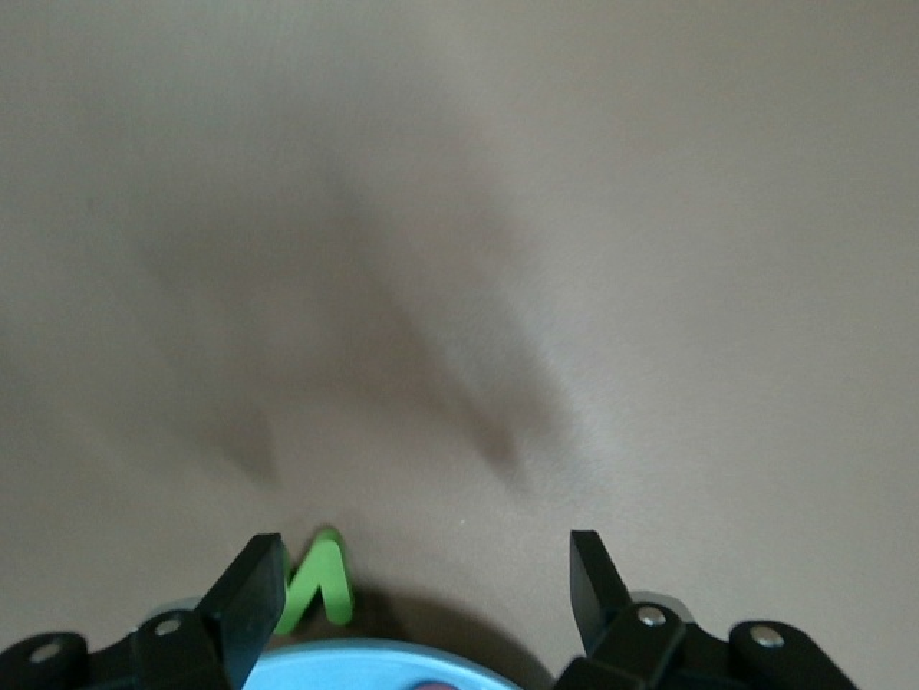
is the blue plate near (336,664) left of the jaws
Yes
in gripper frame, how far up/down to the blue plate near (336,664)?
Go 44 millimeters down.
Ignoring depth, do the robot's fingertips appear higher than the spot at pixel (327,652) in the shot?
Yes.
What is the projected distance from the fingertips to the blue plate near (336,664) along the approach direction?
10 millimeters or so.
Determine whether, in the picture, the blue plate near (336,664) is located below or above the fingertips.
The blue plate near (336,664) appears below the fingertips in the picture.
